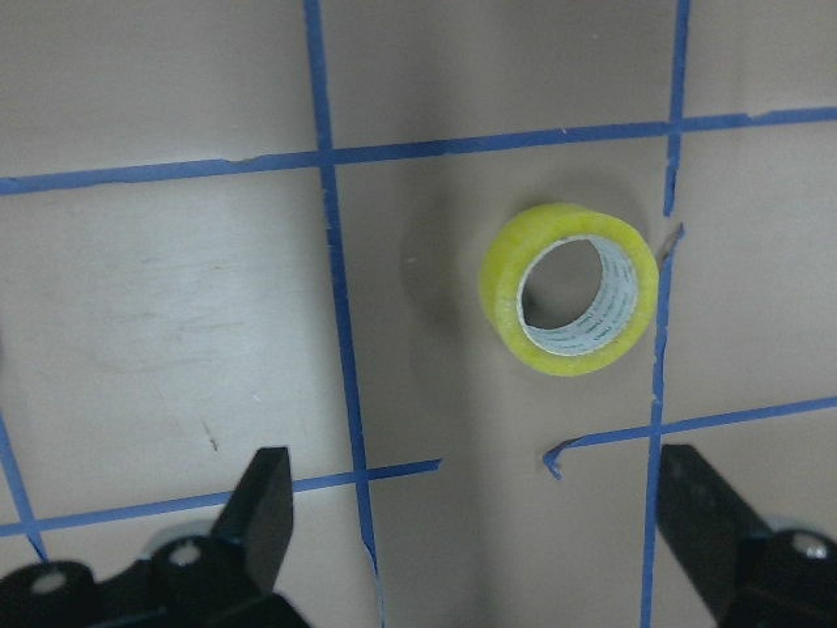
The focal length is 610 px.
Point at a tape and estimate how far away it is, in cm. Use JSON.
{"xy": [580, 347], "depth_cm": 41.5}
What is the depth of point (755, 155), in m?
0.434
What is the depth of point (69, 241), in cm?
38.0
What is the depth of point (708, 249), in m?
0.452
